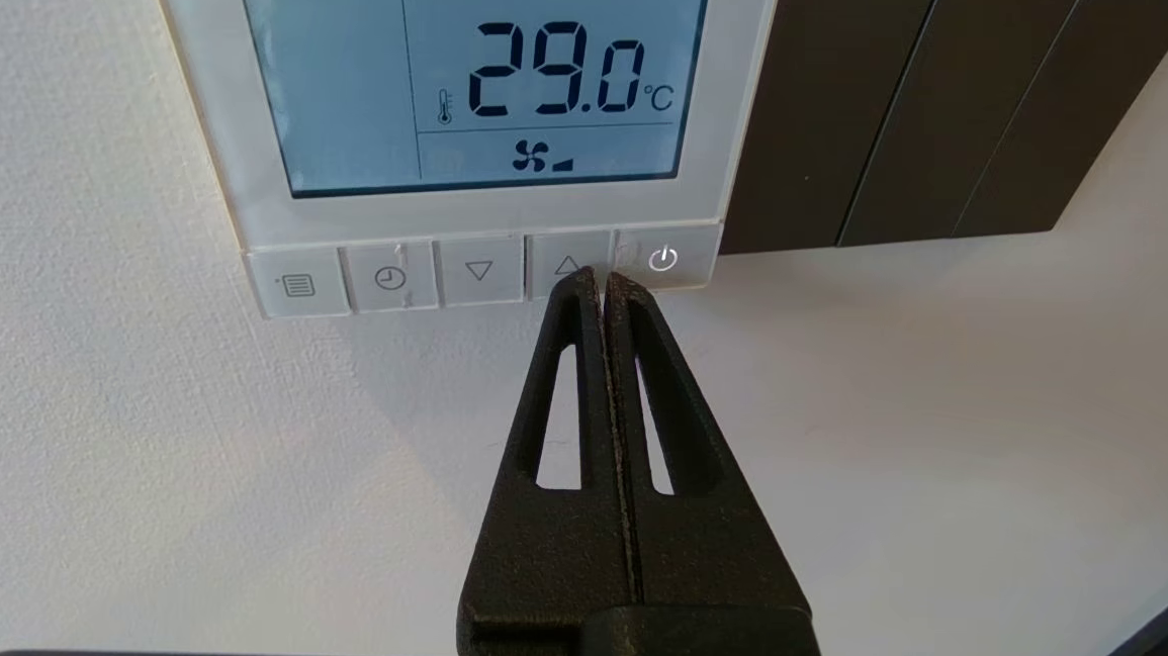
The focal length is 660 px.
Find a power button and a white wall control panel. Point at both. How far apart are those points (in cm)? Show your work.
Power button: at (664, 258), depth ≈ 12.7 cm
White wall control panel: at (497, 213), depth ≈ 11.6 cm
Offset across the image ≈ 3.2 cm
Depth offset = 12.7 - 11.6 = 1.1 cm
Straight-line distance = sqrt(offset across the image^2 + depth offset^2) = sqrt(3.2^2 + 1.1^2) = 3.4 cm
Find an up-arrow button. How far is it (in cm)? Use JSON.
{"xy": [564, 266], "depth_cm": 12.5}
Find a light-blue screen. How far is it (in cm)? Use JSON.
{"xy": [486, 63], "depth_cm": 9.9}
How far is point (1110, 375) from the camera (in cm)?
21.3
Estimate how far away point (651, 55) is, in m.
0.10
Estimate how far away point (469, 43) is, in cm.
9.7
